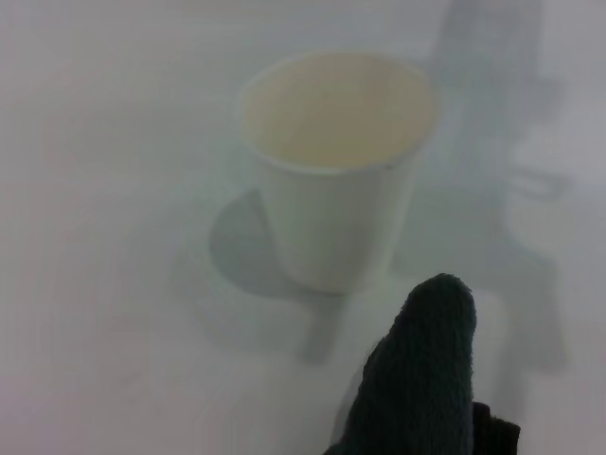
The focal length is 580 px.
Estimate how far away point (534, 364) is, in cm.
22.2
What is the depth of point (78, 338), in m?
0.237
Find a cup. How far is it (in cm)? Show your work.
Pixel: (365, 99)
Edges: (319, 53), (385, 272)
Size in the image = √((385 − 319)² + (272 − 53)²) = 229 px
Actual size ≈ 9.7 cm
Depth = focal length × actual size / size in the image = 580 × 9.7 / 229 = 24.6 cm
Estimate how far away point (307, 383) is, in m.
0.220
